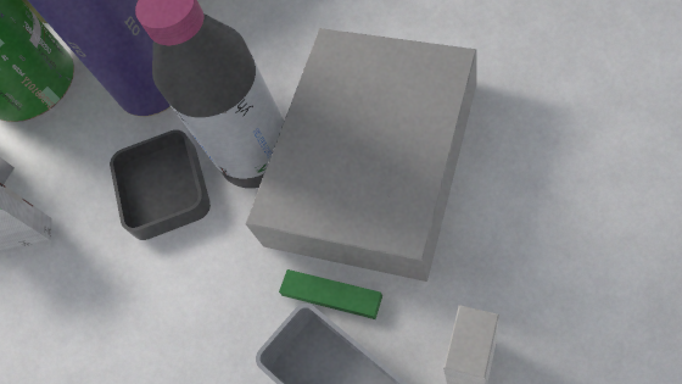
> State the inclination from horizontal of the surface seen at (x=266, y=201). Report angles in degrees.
~0 degrees
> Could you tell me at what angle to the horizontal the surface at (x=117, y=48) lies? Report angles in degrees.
~90 degrees
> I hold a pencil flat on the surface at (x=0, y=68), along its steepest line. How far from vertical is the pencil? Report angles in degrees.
~0 degrees
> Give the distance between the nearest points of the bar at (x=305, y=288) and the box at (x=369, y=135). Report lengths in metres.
~0.013m
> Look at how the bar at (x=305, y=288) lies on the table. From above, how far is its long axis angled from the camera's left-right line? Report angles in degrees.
~18 degrees
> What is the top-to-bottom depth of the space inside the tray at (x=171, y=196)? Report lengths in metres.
~0.013m
